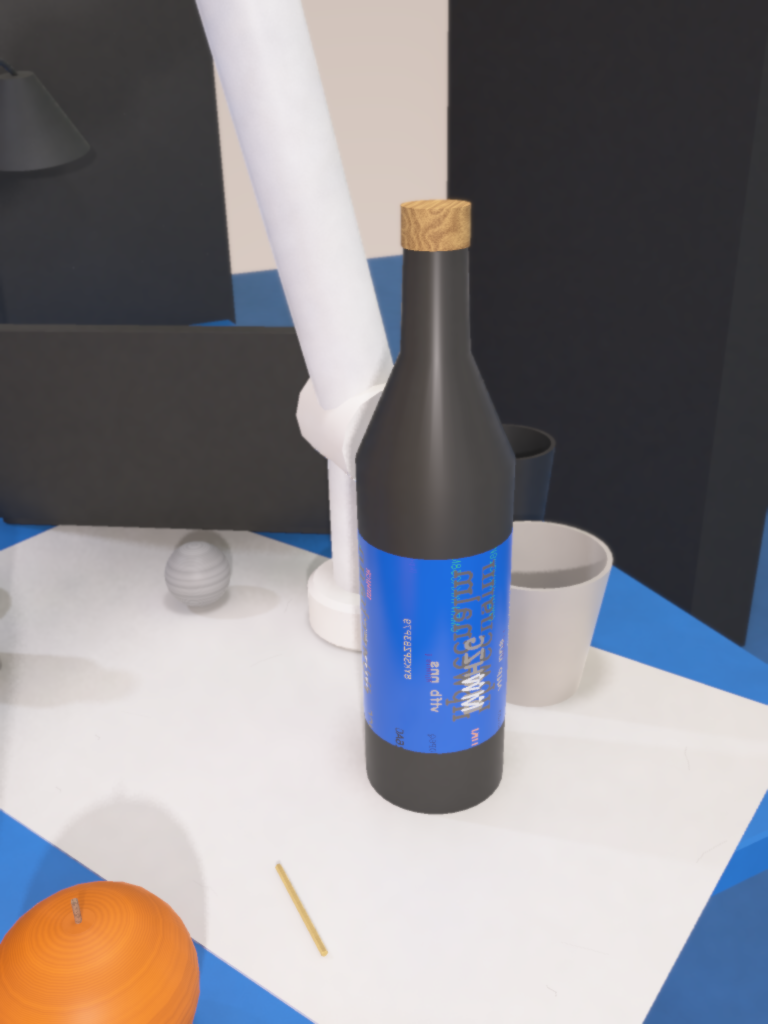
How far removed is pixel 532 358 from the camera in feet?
6.526

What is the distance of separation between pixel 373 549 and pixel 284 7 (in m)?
0.273

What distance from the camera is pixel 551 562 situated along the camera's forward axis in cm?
61.7

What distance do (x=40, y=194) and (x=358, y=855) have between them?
44.08 inches

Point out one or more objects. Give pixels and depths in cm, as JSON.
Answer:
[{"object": "cup", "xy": [552, 613], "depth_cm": 54.4}, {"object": "bottle", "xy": [435, 541], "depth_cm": 43.6}]

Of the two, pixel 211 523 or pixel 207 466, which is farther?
pixel 211 523

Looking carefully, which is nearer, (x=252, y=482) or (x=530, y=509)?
(x=530, y=509)

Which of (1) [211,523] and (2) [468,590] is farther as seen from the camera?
(1) [211,523]

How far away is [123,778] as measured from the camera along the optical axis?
1.751 ft

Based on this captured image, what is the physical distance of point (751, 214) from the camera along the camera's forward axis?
1.435 meters

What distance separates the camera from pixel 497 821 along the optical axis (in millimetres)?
498

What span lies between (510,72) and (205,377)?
1431mm

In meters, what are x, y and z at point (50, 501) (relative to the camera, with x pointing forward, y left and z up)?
(0.811, 0.280, 0.009)

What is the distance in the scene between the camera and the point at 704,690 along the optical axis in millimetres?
596

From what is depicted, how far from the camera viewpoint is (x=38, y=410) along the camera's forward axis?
0.733m

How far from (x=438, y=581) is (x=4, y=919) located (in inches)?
10.08

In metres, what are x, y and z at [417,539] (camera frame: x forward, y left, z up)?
(0.437, -0.015, -0.012)

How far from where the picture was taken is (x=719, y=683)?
605mm
